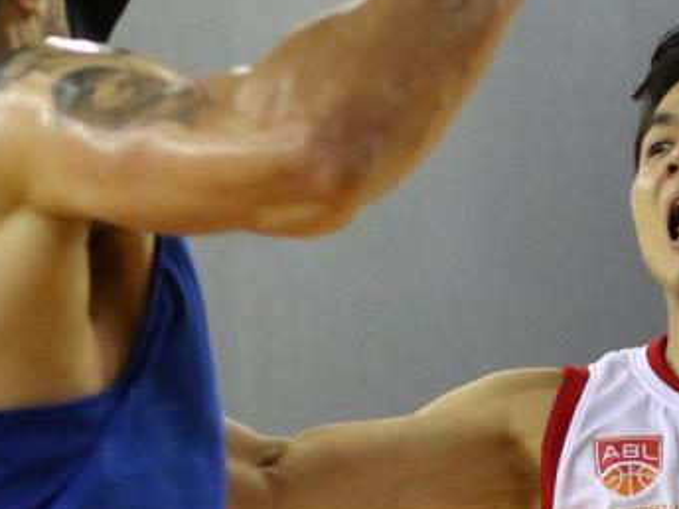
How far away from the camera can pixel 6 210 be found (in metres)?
4.44

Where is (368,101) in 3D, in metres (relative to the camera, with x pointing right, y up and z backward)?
(0.02, 0.13, -4.04)

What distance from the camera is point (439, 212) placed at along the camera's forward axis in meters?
14.6

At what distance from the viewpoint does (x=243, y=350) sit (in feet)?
46.0

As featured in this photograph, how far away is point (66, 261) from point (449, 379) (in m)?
10.1

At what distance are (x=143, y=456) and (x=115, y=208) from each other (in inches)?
18.5

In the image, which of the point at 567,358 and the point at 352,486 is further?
the point at 567,358

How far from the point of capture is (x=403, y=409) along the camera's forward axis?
14.4 meters

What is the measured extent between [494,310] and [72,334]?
33.5ft

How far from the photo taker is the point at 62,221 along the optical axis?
4393 mm

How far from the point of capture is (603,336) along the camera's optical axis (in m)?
15.0

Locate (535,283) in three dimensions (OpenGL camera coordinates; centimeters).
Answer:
(61, -9, -1484)

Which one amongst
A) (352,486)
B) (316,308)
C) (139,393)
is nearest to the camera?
(139,393)

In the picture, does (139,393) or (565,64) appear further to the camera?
(565,64)

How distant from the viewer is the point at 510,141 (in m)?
14.9

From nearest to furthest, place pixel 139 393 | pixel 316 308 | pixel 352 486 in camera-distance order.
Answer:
pixel 139 393 < pixel 352 486 < pixel 316 308

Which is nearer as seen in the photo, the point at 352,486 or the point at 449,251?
the point at 352,486

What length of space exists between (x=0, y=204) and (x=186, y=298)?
0.37 meters

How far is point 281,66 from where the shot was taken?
411 centimetres

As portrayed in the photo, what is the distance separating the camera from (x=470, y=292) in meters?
14.7

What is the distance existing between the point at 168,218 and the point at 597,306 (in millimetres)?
10901

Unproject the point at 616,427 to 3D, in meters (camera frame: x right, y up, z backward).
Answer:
(0.47, -0.29, -8.06)

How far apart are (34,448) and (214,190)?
54 cm
